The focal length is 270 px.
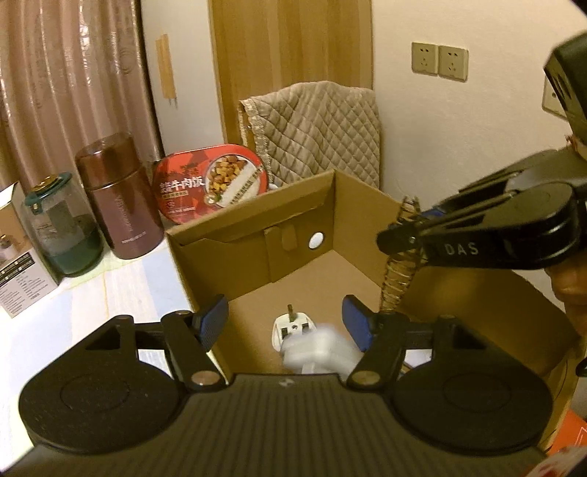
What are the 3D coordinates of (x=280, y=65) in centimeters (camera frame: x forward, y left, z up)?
(53.2, 1.3, 37.4)

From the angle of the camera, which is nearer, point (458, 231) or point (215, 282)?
point (458, 231)

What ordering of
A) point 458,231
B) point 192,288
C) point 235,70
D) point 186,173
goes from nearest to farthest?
point 458,231 < point 192,288 < point 186,173 < point 235,70

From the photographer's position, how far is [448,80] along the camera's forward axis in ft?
1.752

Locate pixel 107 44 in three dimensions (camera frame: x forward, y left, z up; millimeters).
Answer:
(800, 794, 837)

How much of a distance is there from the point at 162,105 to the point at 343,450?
1.146 meters

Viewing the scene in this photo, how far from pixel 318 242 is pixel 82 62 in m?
1.231

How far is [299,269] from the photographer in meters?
0.372

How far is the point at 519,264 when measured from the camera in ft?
0.243

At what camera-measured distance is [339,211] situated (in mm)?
346

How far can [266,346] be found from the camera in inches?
11.02

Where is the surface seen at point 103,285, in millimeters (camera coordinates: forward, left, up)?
(360, 290, -83)

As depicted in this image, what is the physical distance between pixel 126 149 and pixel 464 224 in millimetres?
416

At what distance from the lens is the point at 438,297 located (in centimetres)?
24.8

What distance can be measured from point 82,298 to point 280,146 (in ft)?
1.581

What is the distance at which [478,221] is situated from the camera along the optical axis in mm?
102

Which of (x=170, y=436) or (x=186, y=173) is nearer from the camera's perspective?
(x=170, y=436)

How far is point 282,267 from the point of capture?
35.1cm

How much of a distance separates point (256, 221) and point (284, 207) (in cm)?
3.5

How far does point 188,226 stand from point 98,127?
1.099m

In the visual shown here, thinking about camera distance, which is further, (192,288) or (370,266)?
(370,266)

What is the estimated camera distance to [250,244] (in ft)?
0.996

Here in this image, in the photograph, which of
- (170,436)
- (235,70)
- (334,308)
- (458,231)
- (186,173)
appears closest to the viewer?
(170,436)
